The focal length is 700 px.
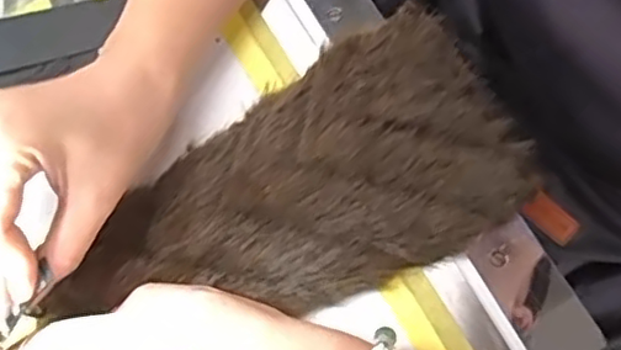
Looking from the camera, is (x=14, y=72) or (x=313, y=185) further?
(x=14, y=72)

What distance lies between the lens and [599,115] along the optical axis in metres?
0.343

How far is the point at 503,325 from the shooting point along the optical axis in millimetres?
334

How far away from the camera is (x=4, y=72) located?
0.386 m

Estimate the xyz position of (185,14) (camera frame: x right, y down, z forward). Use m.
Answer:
(-0.061, -0.079, 0.350)

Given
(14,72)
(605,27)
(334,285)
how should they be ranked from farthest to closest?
(14,72) > (334,285) > (605,27)

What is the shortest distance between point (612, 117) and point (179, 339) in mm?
227

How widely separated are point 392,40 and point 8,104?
7.31 inches

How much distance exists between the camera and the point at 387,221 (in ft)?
1.097

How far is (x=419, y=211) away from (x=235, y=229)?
90mm

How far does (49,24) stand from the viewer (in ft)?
1.303

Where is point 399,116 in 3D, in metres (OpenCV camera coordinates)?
(0.045, -0.029, 0.350)

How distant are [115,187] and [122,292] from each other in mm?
53

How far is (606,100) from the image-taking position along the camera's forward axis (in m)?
0.324

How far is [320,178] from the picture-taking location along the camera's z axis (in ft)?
1.134

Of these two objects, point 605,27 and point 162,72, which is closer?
point 605,27

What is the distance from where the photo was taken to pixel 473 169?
34.1 cm

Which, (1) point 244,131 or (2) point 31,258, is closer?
(2) point 31,258

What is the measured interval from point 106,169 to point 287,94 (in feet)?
0.328

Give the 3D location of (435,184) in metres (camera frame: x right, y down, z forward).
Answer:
(0.061, 0.004, 0.339)

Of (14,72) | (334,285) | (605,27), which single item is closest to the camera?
(605,27)

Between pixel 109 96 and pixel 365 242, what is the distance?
0.441 feet

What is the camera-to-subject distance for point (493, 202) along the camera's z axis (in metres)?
0.340
